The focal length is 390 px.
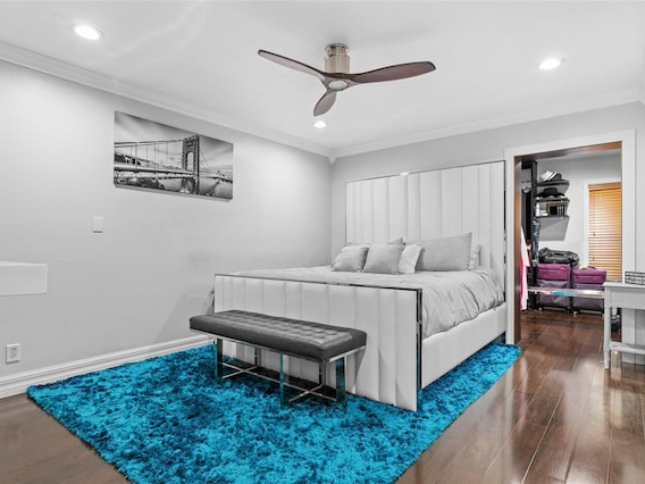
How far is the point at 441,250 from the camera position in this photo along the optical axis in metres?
4.04

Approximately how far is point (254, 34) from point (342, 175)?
315 centimetres

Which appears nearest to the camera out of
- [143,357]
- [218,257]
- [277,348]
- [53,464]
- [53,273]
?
[53,464]

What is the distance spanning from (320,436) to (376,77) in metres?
2.23

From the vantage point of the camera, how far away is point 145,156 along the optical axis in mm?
3551

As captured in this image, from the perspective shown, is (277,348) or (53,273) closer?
(277,348)

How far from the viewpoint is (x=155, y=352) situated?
3.59 m

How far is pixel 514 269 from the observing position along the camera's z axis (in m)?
4.14

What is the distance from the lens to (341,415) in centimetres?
231

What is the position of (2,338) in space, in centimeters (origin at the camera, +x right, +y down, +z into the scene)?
(-224, 67, 273)

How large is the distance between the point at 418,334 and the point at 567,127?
2.89 metres

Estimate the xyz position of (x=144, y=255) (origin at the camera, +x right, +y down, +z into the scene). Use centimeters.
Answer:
(-161, 12, 353)

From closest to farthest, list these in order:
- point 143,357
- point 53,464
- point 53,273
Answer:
point 53,464, point 53,273, point 143,357

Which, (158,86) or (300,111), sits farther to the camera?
(300,111)

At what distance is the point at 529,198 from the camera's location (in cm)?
632

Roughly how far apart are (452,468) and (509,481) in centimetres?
24

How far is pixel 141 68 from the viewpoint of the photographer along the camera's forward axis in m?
3.08

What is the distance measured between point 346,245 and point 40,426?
3.44m

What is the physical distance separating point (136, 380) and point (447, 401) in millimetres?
2244

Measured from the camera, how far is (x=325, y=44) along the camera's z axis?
2.71m

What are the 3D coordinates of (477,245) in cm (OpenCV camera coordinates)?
(168, 4, 421)

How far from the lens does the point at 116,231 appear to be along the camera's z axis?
11.0 ft
